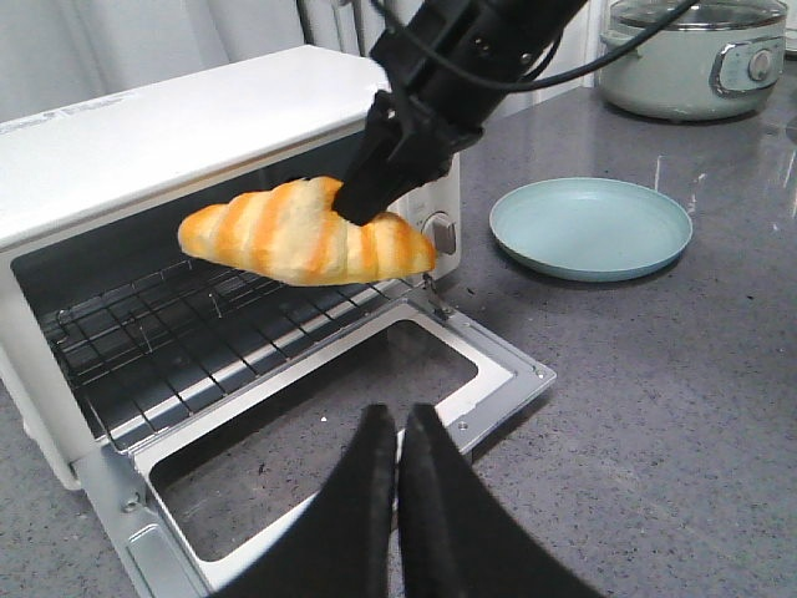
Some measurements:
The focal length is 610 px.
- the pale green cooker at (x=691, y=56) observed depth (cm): 82.7
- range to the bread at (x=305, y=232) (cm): 36.6
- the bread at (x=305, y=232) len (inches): 6.0
